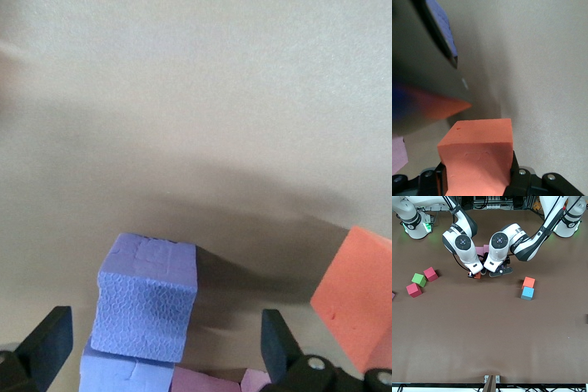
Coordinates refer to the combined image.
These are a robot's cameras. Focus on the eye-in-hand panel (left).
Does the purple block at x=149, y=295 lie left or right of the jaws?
left
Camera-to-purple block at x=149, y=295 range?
7.4 inches
